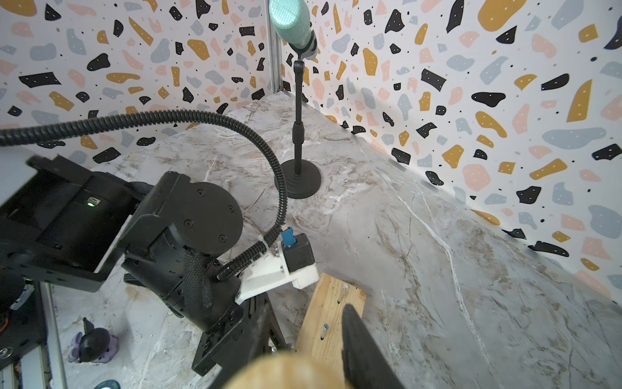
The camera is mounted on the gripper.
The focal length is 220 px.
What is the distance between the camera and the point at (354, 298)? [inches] ~13.4 in
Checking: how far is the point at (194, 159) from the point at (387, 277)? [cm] ~52.5 cm
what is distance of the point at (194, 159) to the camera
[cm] ~57.0 cm
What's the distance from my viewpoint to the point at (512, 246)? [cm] ~45.2 cm
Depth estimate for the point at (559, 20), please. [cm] ~31.4 cm
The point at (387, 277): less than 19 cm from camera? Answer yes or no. no
